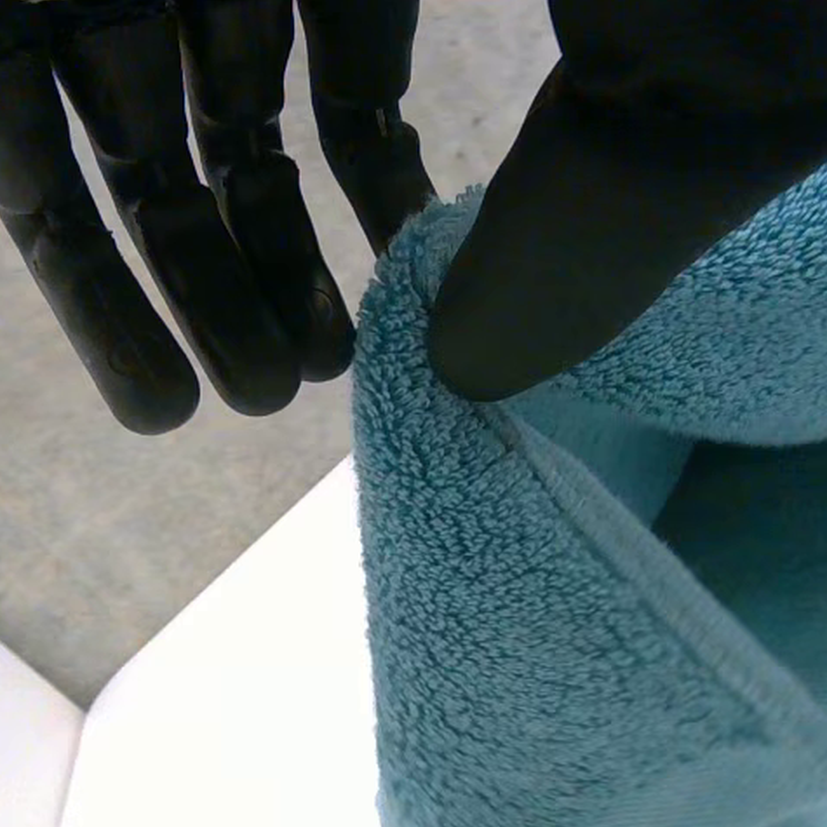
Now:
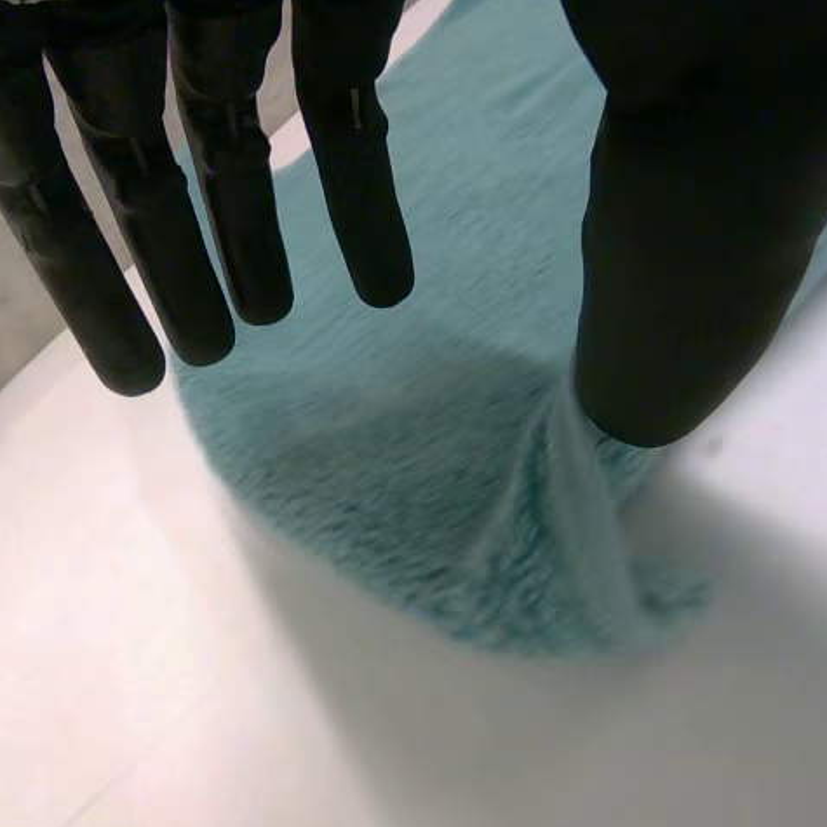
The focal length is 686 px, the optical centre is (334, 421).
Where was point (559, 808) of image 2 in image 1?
out of view
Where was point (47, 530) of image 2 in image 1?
out of view
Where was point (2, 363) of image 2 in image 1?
[121, 645]
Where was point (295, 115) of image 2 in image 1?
hidden
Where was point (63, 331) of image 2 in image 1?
[178, 615]
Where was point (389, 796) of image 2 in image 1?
out of view
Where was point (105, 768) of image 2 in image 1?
out of view
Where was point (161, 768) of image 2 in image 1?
out of view
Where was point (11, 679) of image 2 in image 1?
out of view
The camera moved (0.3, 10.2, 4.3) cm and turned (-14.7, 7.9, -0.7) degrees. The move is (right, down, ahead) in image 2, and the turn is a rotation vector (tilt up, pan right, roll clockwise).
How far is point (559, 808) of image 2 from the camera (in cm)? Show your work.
Same point in image 1: out of view, so can't triangulate
Depth: about 14.2 cm
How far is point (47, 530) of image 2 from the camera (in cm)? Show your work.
Same point in image 1: out of view, so can't triangulate
Depth: about 36.2 cm
